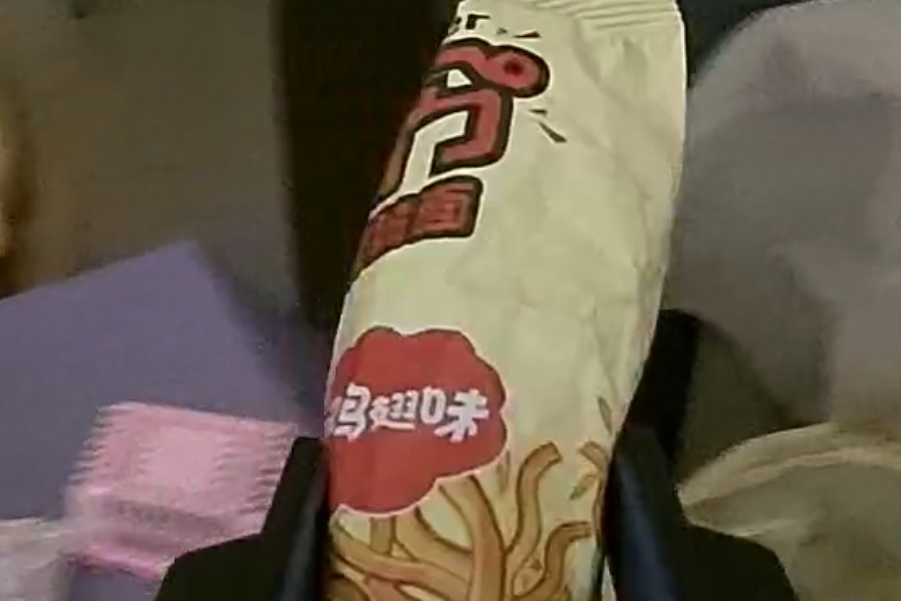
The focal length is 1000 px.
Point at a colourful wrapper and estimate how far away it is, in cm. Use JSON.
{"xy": [496, 323], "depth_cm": 11.6}
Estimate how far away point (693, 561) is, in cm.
9.3
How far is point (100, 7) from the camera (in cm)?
212.4
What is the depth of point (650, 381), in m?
0.61
